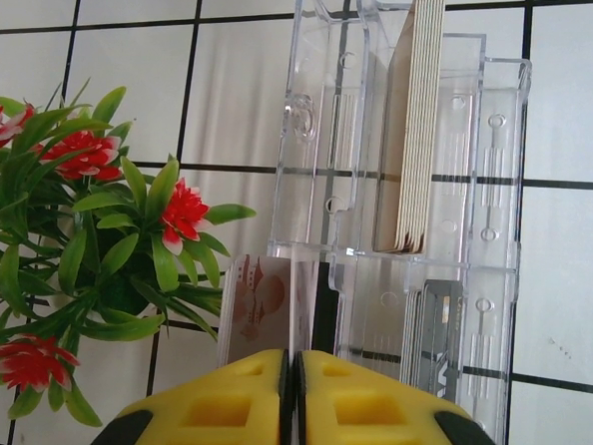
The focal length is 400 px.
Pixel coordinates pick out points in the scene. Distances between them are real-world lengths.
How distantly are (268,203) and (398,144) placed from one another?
0.389 feet

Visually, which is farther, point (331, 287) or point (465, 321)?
point (465, 321)

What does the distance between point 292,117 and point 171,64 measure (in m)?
0.161

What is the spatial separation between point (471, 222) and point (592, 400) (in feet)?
0.330

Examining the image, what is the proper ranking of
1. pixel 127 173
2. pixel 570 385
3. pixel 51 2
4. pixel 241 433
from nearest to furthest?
pixel 241 433 < pixel 127 173 < pixel 570 385 < pixel 51 2

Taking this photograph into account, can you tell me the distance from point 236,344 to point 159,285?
63mm

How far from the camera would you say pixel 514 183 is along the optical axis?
0.685 feet

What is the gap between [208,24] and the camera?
10.27 inches

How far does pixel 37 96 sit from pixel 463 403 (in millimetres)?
345

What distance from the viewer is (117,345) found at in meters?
0.250

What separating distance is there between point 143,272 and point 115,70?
17.7 centimetres

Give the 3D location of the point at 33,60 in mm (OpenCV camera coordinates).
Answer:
(-198, -122, 291)

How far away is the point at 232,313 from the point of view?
0.385 ft

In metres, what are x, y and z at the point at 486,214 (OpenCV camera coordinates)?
(0.100, -0.004, 0.210)

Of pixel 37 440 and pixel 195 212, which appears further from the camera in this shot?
pixel 37 440

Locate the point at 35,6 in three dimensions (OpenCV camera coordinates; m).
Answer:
(-0.200, -0.165, 0.296)

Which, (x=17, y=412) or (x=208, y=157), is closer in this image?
(x=17, y=412)

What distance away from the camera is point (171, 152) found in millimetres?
256

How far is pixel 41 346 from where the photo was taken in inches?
5.38

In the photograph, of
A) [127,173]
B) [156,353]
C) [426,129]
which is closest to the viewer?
[426,129]

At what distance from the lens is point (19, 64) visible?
0.293 metres

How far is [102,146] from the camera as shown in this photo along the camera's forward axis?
0.515 feet

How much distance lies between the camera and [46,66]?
0.287 meters
